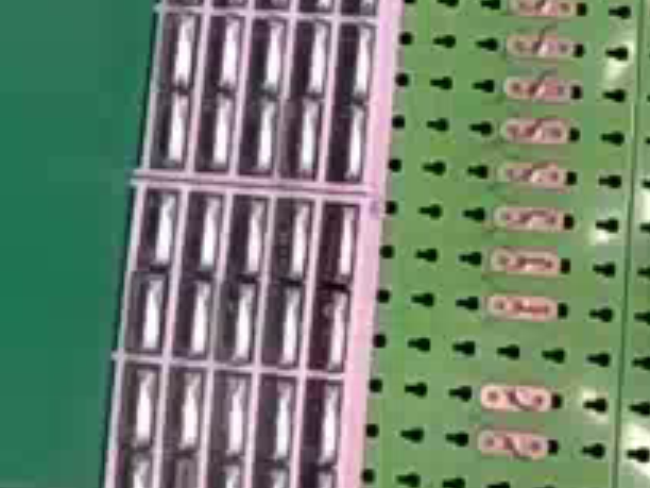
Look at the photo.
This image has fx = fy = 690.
### How much distance separates the camera from the point at (x=180, y=419), in inches? Round it. Answer in JSON.
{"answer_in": 26}

### How much distance separates the camera from the point at (x=138, y=164), in inches? Round it. Answer in JSON.
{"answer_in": 27}

### How much distance separates the camera from the point at (x=473, y=234), in inches? Round it. Answer in JSON.
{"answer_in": 30}

### How much distance separates the camera from the point at (x=629, y=186), in inches? Round it. Answer in JSON.
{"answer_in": 29}

### How much distance separates the camera from the point at (x=638, y=27), in inches? Round it. Answer in JSON.
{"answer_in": 29}

